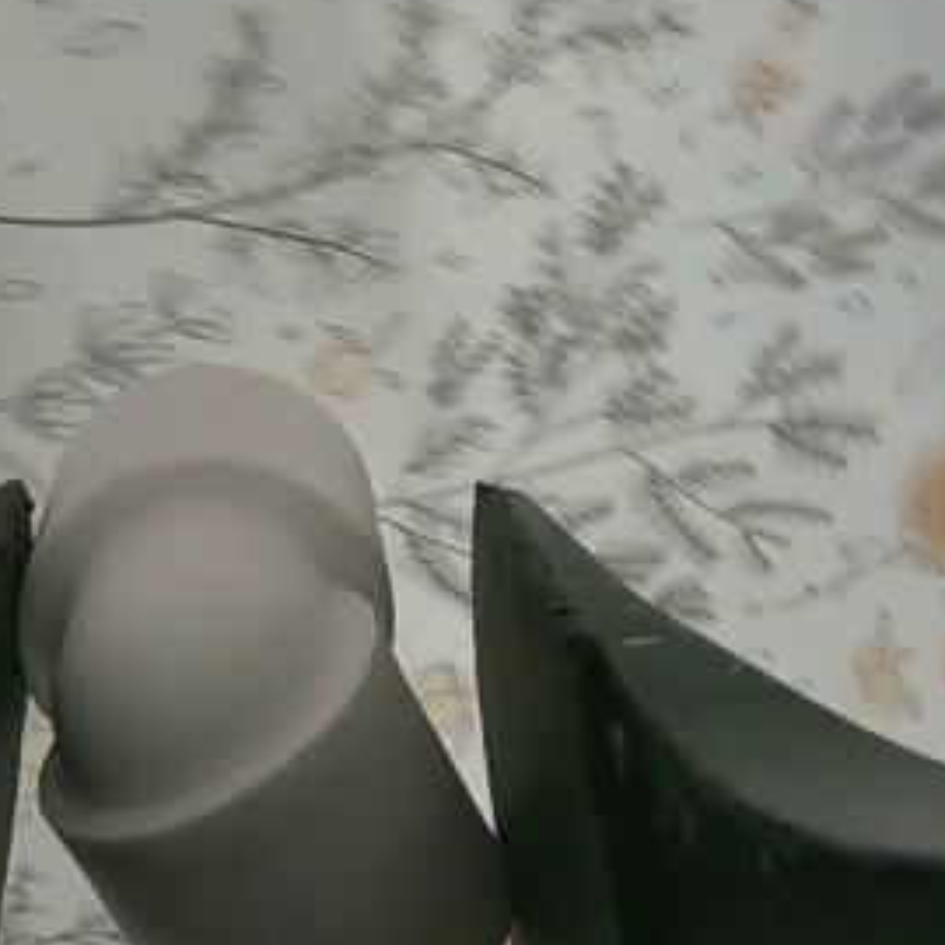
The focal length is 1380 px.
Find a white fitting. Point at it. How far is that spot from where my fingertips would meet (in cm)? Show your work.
Where the fingertips would meet: at (261, 525), depth ≈ 14.9 cm
White fitting: at (264, 810), depth ≈ 11.1 cm
Ahead = object depth - fingertip depth = 11.1 - 14.9 = -3.8 cm
Right of the fingertips ≈ 0.1 cm
Down from the fingertips ≈ 1.8 cm
Straight-line distance = √(ahead² + right² + down²) = √((-3.8)² + 0.1² + 1.8²) = 4.2 cm
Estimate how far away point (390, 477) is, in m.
0.248
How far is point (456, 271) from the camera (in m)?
0.245
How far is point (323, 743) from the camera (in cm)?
11.2
